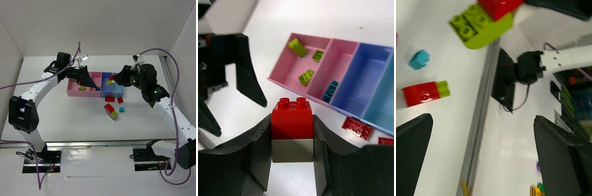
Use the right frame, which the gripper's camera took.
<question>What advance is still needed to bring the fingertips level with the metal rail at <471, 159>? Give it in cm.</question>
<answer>9.8cm</answer>
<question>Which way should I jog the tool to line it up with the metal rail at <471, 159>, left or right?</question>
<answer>Left</answer>
